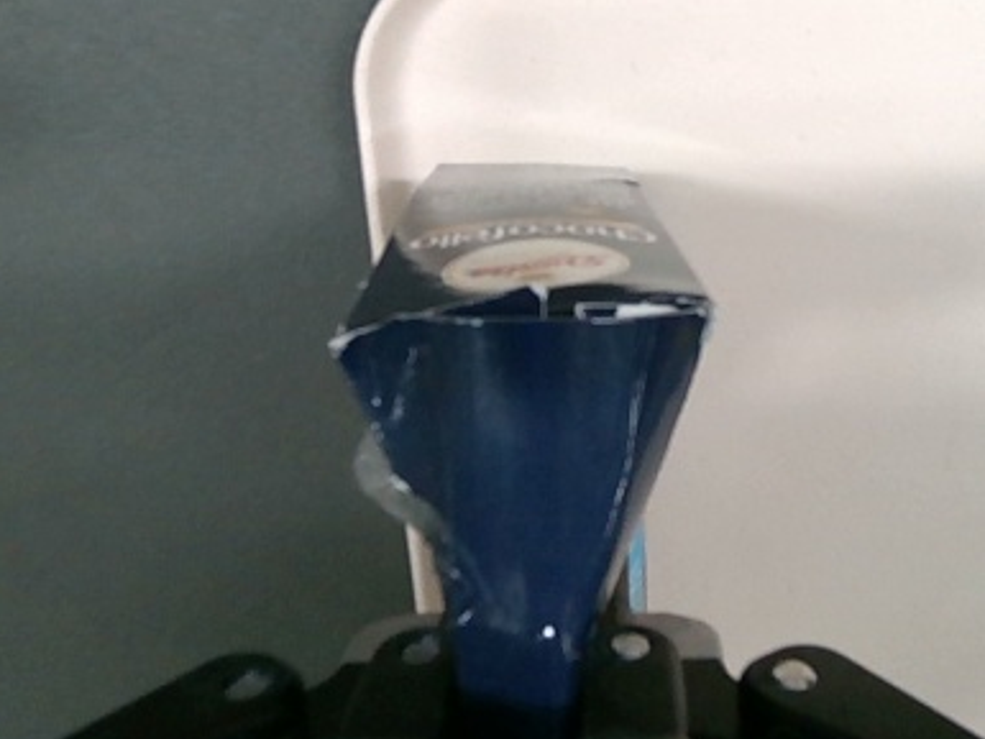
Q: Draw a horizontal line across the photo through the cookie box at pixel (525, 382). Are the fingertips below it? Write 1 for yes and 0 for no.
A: 1
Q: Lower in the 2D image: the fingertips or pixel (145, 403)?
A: the fingertips
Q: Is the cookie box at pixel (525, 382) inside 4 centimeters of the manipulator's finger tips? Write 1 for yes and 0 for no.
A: 0
